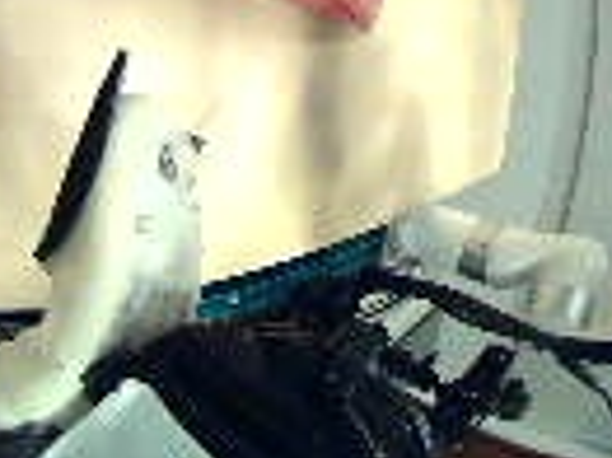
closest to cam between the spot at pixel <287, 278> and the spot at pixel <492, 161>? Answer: The spot at pixel <287, 278>.
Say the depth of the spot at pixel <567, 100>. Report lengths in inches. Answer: 38.4 inches.
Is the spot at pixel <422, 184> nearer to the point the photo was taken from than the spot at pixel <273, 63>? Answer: No.
